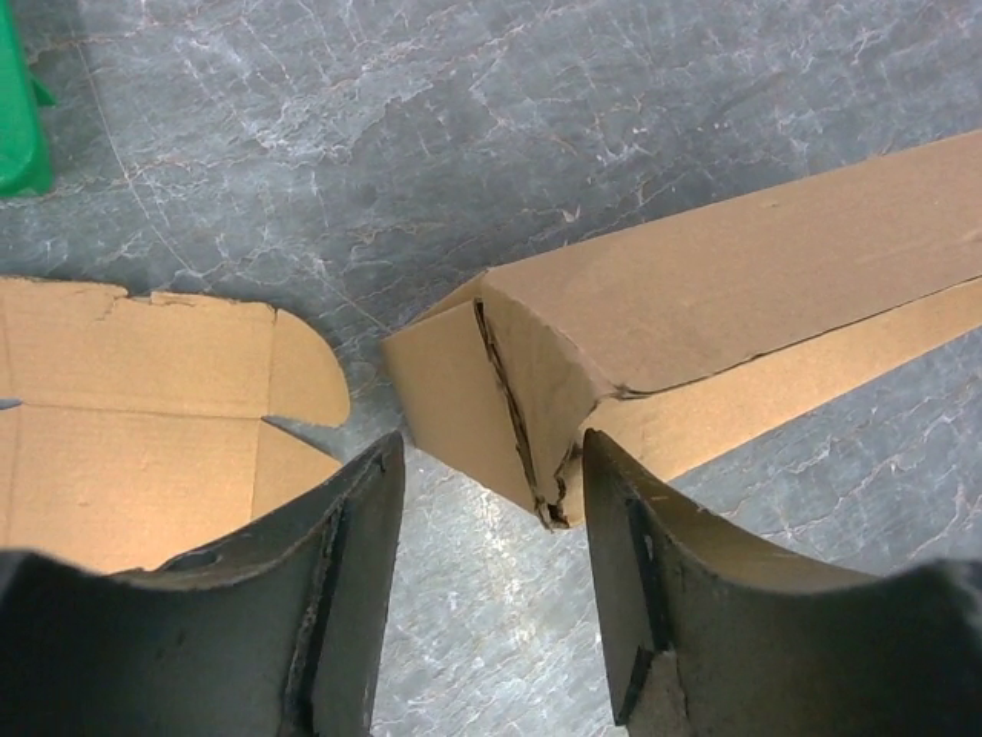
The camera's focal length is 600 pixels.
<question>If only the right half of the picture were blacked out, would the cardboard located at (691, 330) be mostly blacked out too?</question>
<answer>yes</answer>
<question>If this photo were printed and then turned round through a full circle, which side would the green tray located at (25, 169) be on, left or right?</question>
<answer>left</answer>
